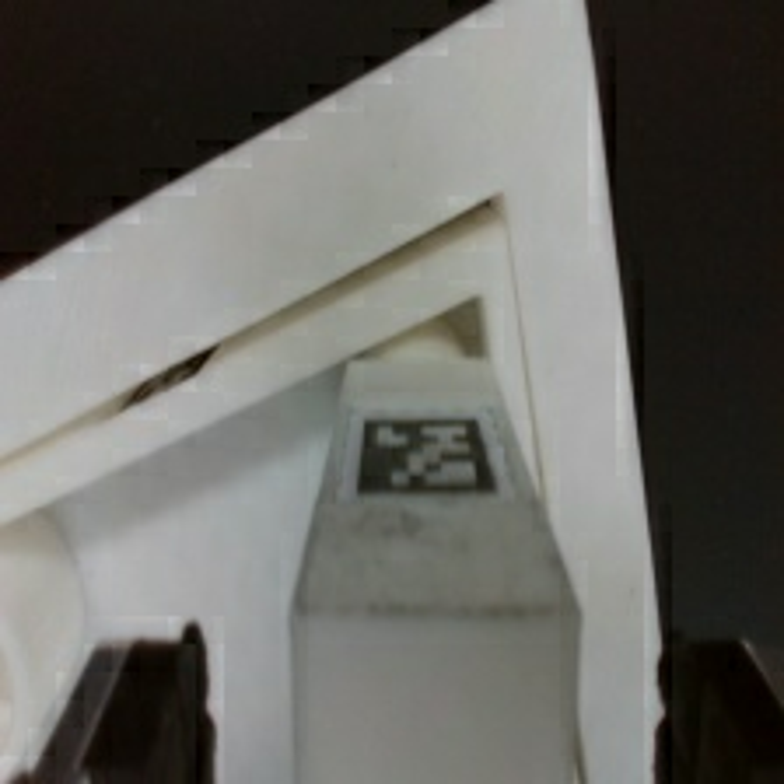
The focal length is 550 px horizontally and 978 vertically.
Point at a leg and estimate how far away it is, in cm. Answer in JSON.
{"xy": [432, 561], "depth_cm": 6.6}
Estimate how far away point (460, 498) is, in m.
0.077
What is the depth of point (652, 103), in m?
0.134
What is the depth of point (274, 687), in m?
0.159
